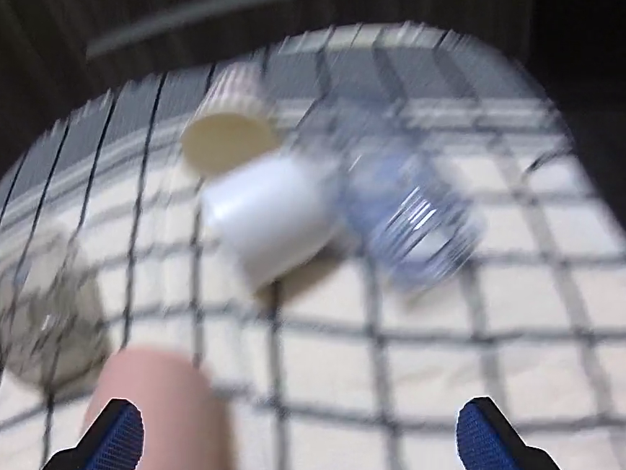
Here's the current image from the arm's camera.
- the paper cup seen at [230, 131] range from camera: 29 cm
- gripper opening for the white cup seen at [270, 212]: 6 cm
